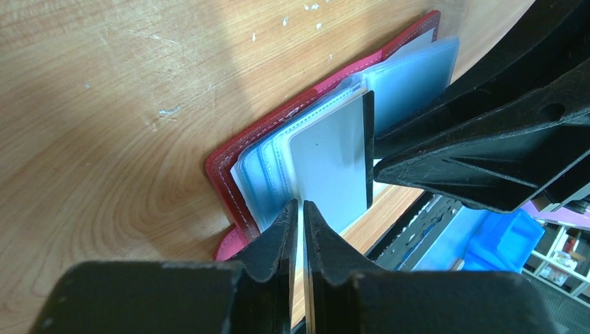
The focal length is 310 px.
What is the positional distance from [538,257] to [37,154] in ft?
16.294

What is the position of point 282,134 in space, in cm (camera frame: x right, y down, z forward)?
(-0.5, -1.3, 12.4)

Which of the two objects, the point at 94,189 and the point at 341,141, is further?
the point at 341,141

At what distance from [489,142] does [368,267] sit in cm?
10.8

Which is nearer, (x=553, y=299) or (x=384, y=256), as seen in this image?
(x=384, y=256)

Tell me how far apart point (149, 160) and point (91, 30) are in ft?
0.129

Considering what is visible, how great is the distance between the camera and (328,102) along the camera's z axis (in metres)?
0.136

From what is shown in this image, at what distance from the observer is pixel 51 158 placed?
81 mm

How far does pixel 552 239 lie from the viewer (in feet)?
12.755

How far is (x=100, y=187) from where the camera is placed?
9.3 centimetres

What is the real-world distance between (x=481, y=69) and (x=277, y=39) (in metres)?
0.110

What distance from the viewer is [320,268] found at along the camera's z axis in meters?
0.071

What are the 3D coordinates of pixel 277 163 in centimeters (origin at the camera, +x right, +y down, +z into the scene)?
(-0.7, -0.1, 12.8)

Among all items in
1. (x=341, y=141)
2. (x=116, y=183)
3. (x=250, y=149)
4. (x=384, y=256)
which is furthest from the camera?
(x=384, y=256)

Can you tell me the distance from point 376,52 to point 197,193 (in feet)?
0.358

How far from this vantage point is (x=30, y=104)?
0.074 meters

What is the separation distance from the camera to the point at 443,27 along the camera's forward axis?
19.5 cm

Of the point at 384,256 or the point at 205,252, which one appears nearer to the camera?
the point at 205,252

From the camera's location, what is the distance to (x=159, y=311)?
3.0 cm

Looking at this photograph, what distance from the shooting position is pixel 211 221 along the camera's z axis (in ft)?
0.423

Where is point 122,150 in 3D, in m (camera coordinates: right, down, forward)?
(-0.052, -0.005, 0.093)

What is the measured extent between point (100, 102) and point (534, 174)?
7.25 inches

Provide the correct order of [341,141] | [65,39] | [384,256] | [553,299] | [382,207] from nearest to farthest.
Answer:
[65,39], [341,141], [382,207], [384,256], [553,299]
